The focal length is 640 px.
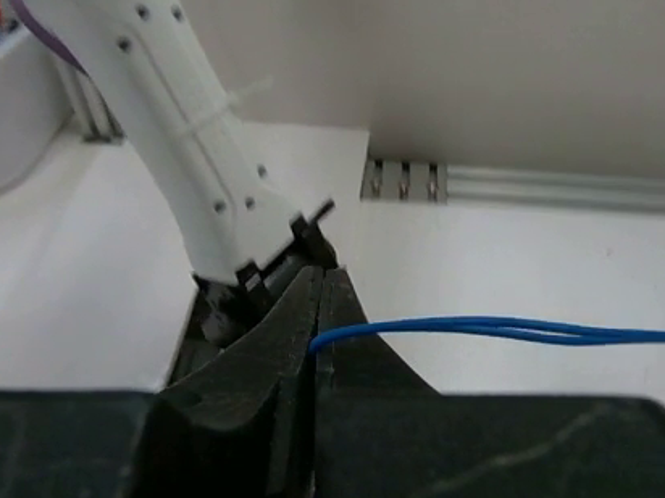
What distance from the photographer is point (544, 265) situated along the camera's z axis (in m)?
0.568

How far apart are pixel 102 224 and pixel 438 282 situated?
1.066 feet

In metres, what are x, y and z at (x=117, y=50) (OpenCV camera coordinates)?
(-0.105, -0.097, 0.304)

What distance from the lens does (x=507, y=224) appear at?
1.975 feet

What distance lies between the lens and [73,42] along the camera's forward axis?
30.5 centimetres

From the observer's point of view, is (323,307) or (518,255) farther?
(518,255)

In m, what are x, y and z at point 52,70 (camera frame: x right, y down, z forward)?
(-0.288, -0.185, 0.644)

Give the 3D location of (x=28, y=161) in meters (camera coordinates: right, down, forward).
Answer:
(-0.317, -0.091, 0.659)

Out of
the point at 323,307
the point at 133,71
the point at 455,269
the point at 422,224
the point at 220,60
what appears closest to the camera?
the point at 323,307

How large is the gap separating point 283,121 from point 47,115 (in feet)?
0.818

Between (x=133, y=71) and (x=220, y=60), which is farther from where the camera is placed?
(x=220, y=60)

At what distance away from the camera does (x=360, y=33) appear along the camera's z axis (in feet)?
1.961

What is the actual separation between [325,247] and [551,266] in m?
0.253

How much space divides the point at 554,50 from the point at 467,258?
214 millimetres

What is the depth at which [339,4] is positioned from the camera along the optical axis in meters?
0.579

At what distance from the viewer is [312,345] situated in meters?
0.097

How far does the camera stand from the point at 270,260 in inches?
15.35

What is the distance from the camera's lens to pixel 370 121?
0.675 m

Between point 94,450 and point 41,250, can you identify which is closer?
point 94,450

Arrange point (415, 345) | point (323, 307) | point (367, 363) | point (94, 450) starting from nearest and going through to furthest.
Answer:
1. point (94, 450)
2. point (367, 363)
3. point (323, 307)
4. point (415, 345)

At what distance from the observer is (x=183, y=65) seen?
0.322 meters

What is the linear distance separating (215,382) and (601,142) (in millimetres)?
650

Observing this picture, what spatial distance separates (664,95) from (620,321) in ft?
0.774
